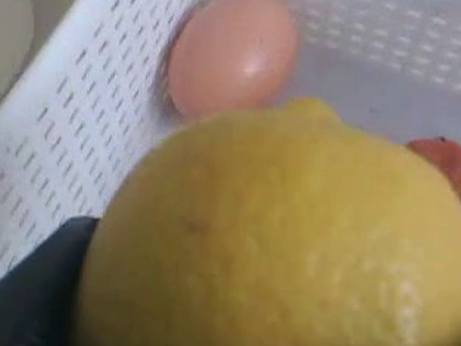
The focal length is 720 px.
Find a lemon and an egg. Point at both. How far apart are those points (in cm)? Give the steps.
Lemon: pixel (286, 245), depth ~ 8.2 cm
Egg: pixel (231, 49), depth ~ 25.2 cm
Difference across the image ~ 3.1 cm
Depth difference = 25.2 - 8.2 = 17.0 cm
Straight-line distance = sqrt(difference across the image**2 + depth difference**2) = sqrt(3.1**2 + 17.0**2) = 17.3 cm
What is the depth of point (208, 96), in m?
0.247
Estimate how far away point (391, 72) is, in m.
0.287
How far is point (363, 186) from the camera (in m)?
0.089
